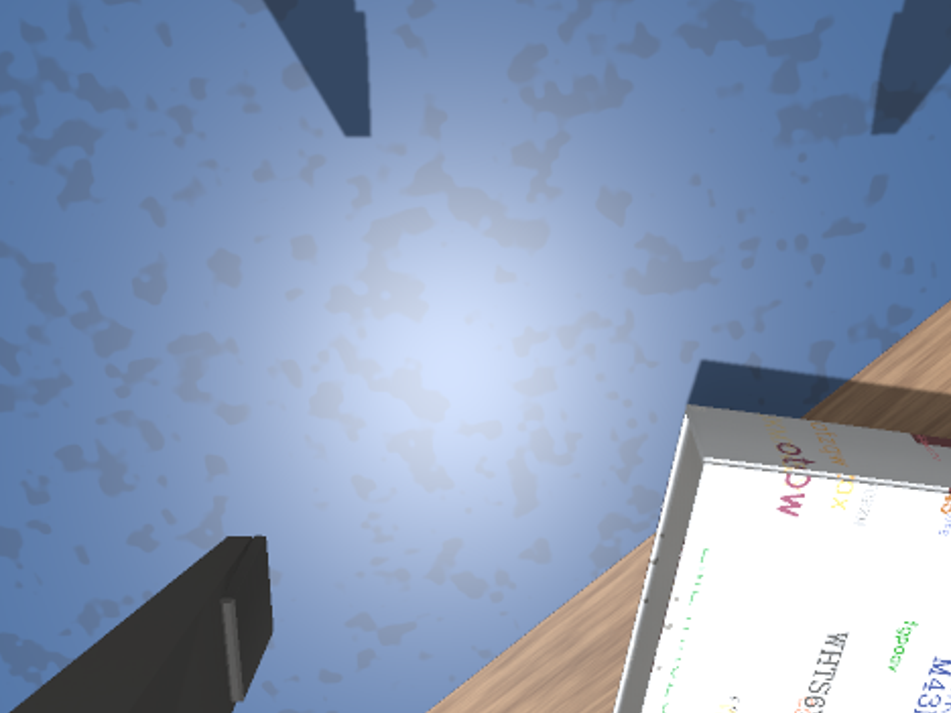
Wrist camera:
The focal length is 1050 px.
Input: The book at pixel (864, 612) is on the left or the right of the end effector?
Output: Right.
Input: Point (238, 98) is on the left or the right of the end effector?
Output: Left.
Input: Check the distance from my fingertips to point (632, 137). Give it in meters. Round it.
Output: 0.11 m.
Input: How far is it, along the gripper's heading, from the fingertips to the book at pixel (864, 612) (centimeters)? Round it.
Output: 8 cm.
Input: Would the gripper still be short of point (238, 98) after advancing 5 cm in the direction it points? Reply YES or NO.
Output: YES.
